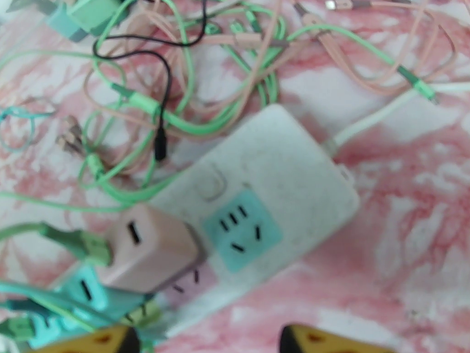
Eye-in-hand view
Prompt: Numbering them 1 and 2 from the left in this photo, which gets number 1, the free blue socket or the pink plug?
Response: The pink plug.

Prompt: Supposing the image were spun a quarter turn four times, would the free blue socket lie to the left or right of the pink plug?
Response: Right.

